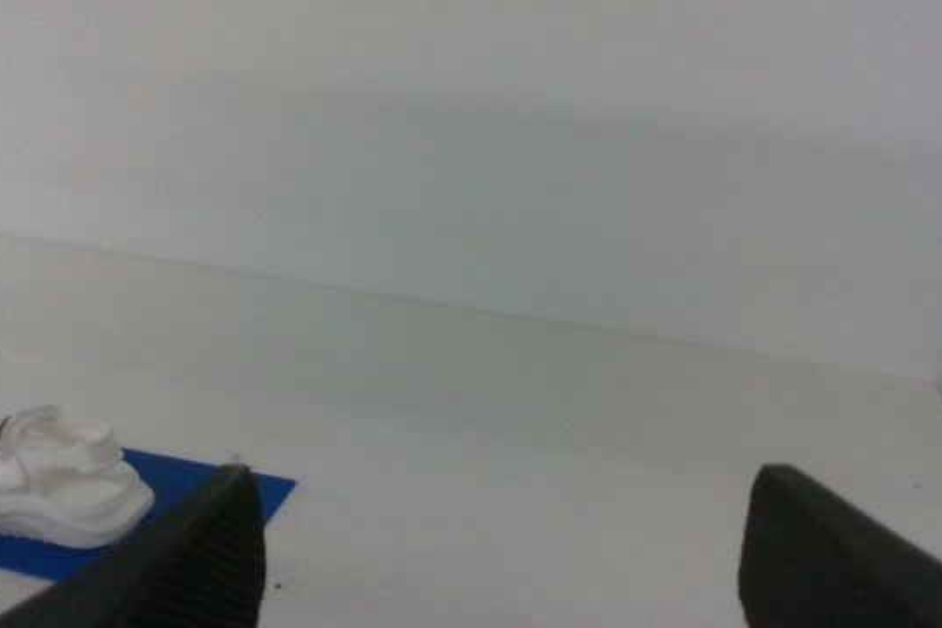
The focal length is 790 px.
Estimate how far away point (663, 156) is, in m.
0.587
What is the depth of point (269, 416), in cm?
49.5
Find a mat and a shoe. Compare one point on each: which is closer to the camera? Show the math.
Mat: at (170, 475), depth ≈ 43.0 cm
Shoe: at (23, 478), depth ≈ 36.6 cm
Comparison: 36.6 < 43.0
Closer: shoe
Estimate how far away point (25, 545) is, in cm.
37.3
